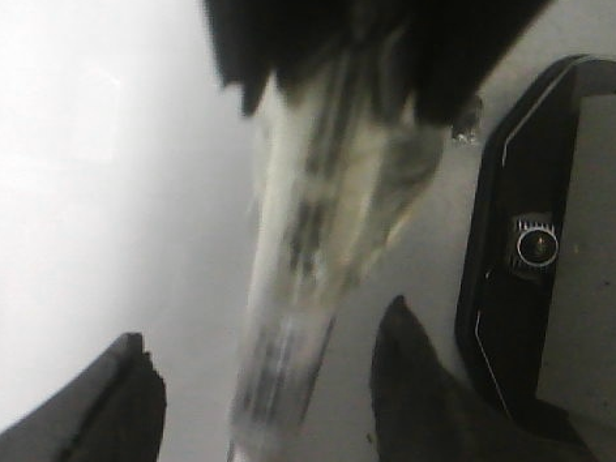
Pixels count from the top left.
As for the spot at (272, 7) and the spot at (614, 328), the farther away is the spot at (614, 328).
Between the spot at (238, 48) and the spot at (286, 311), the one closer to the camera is the spot at (238, 48).
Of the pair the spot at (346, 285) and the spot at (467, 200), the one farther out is the spot at (467, 200).
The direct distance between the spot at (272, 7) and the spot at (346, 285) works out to 4.7 cm.
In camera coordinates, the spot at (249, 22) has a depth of 7.1 cm.
